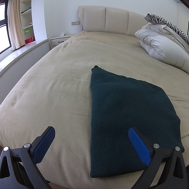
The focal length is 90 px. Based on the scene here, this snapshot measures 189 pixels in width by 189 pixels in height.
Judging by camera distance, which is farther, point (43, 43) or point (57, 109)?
point (43, 43)

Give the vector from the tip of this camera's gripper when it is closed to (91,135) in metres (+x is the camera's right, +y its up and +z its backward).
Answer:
(-0.001, -0.034, -0.030)

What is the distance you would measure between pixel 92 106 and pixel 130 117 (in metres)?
0.09

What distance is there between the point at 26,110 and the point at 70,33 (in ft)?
7.01

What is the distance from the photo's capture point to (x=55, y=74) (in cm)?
29.9

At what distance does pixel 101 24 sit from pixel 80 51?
144.5 centimetres

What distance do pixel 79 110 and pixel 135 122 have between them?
128 mm

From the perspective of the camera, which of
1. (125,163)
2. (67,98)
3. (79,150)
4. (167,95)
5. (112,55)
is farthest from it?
(112,55)

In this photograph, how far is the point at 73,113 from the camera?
0.19m

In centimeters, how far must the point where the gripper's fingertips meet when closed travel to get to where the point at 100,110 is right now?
6.9

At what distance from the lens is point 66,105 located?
209 mm

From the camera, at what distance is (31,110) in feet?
0.62

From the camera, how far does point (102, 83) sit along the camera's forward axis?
0.854 feet

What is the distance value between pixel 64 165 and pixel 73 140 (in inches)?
2.20

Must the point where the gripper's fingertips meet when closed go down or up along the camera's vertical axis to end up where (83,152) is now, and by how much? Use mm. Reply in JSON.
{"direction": "down", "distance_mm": 62}

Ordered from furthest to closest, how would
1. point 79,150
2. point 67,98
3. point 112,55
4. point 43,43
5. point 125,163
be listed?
point 43,43, point 112,55, point 67,98, point 79,150, point 125,163

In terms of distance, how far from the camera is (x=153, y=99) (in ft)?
0.72

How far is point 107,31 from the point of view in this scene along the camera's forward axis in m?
1.42

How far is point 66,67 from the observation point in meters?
0.34

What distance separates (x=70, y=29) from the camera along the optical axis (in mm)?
1616

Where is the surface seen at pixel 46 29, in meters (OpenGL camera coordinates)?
(-0.988, 1.413, -1.328)

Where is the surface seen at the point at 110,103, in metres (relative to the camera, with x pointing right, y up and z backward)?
(0.038, -0.021, -0.202)

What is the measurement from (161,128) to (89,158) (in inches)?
6.91

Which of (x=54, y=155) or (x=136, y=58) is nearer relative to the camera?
(x=54, y=155)

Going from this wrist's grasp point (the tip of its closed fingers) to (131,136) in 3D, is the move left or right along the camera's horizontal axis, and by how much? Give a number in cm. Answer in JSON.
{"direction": "right", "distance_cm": 5.4}

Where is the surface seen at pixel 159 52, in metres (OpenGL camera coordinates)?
(0.506, 0.331, -0.497)

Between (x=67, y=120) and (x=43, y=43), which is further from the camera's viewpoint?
(x=43, y=43)
